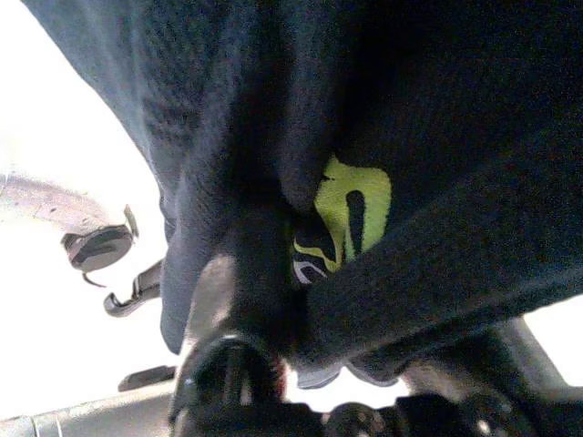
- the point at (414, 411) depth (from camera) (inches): 3.0
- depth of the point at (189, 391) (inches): 3.0
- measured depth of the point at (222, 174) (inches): 2.8
